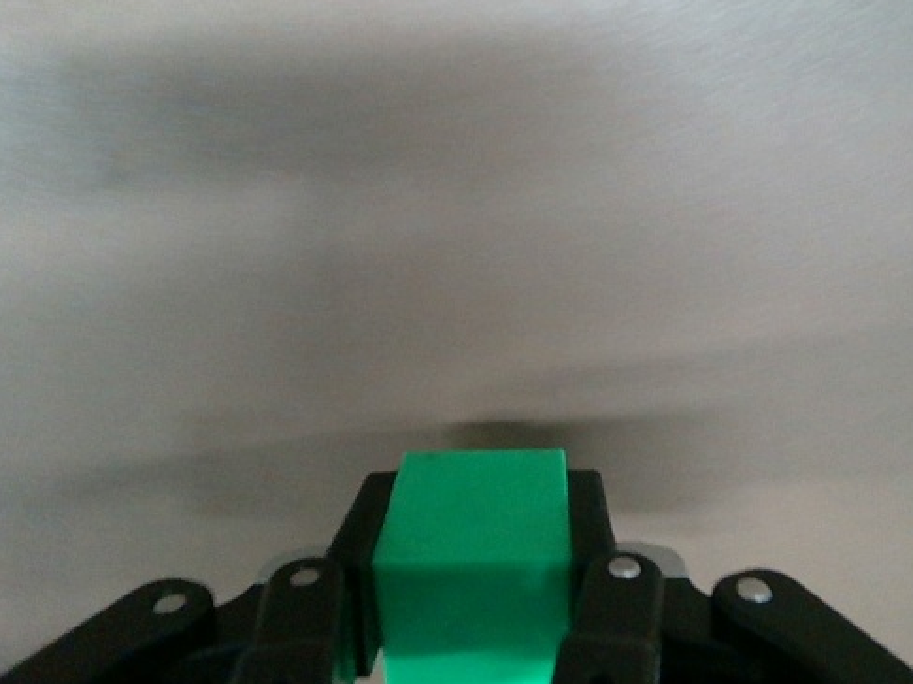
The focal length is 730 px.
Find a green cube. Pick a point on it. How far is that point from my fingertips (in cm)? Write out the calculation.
Where the fingertips would meet: pixel (482, 509), depth: about 16.4 cm
Green cube: pixel (472, 562), depth: about 12.3 cm
Forward = object depth - fingertip depth = 12.3 - 16.4 = -4.1 cm
Right of the fingertips: about 0.1 cm
Down from the fingertips: about -0.6 cm
Straight-line distance = sqrt(forward^2 + right^2 + down^2) = sqrt((-4.1)^2 + 0.1^2 + (-0.6)^2) = 4.1 cm
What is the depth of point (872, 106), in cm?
15.4
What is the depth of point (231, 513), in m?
0.177
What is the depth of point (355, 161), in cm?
15.5
